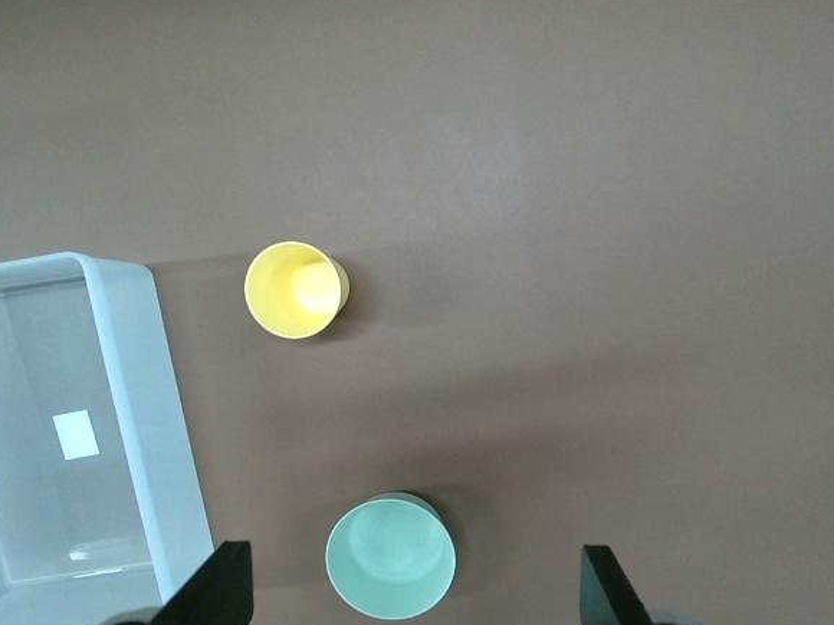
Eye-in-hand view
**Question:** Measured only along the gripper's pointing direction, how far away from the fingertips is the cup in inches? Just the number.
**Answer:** 14.4

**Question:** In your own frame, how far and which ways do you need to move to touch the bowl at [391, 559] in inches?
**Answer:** left 2.1, then down 7.6, then forward 15.2

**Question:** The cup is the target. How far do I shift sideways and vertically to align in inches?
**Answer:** left 5.5, then up 3.0

